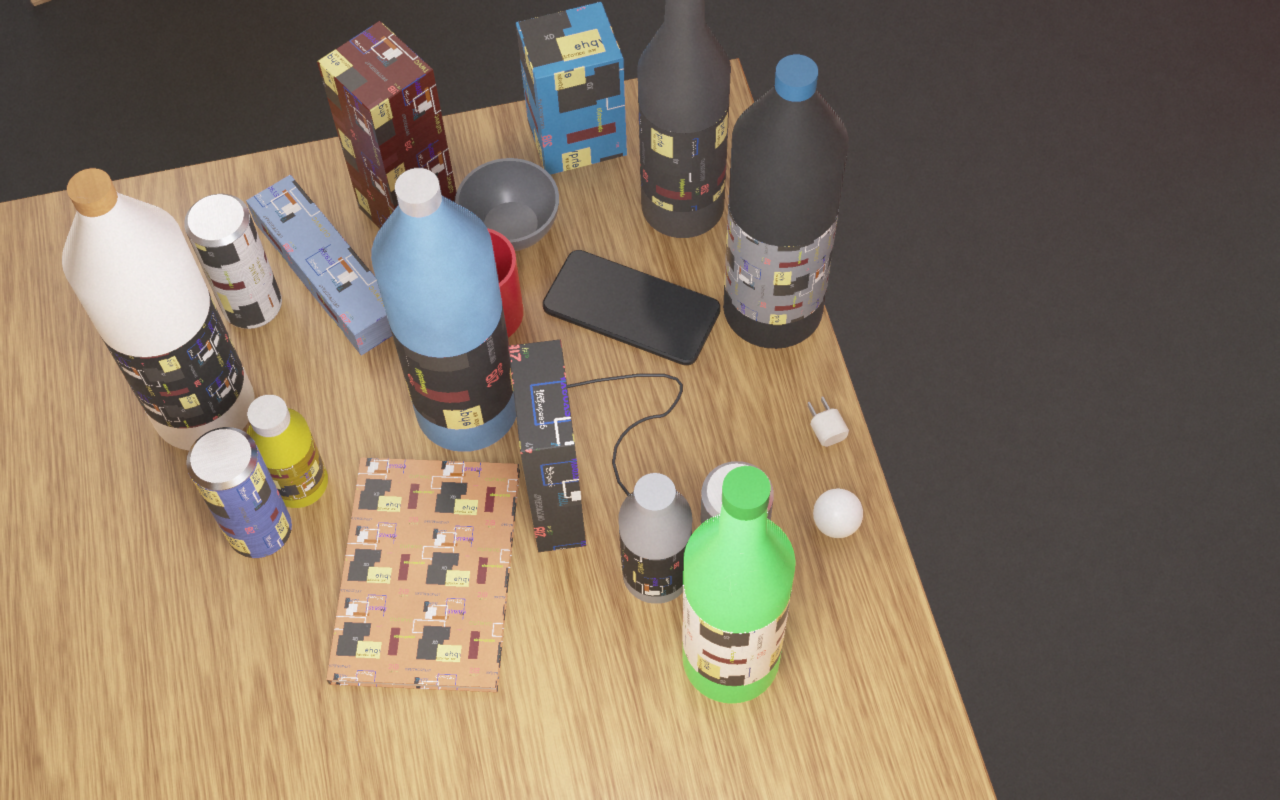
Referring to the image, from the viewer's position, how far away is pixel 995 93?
2661 millimetres

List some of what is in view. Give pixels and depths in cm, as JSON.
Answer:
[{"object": "plug", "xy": [828, 425], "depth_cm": 134.6}, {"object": "can", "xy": [233, 260], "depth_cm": 133.1}]

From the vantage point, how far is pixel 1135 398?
237.9 centimetres

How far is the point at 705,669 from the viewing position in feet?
3.95

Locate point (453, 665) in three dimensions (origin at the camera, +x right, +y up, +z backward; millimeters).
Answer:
(-144, -206, -1258)

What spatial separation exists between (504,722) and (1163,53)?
6.328 ft

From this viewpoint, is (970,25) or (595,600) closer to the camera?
(595,600)

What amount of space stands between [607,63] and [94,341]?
509 millimetres

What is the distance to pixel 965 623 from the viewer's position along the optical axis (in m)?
2.21

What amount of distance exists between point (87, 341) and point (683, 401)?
524mm

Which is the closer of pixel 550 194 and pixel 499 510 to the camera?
pixel 499 510

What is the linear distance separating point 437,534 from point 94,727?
30.0cm

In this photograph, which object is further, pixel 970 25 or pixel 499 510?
pixel 970 25

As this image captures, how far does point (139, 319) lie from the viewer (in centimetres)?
118.8

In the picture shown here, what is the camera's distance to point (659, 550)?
1.20 metres

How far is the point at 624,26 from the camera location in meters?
2.75

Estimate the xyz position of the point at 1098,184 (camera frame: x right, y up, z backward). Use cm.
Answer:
(72.5, 34.1, -256.8)

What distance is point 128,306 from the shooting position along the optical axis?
1171 mm
